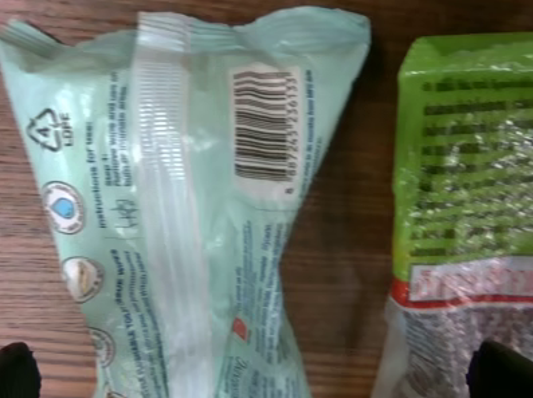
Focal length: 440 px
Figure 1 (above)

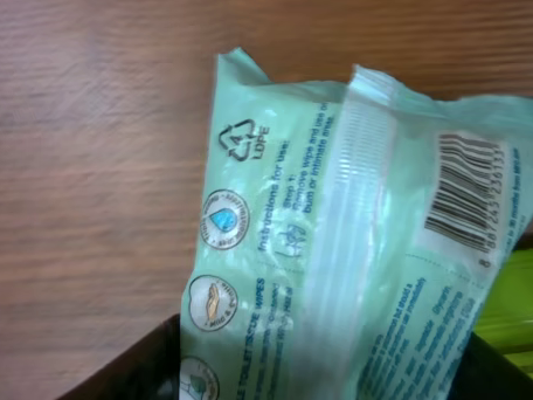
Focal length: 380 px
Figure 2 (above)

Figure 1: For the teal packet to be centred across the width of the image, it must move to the right.
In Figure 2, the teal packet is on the right.
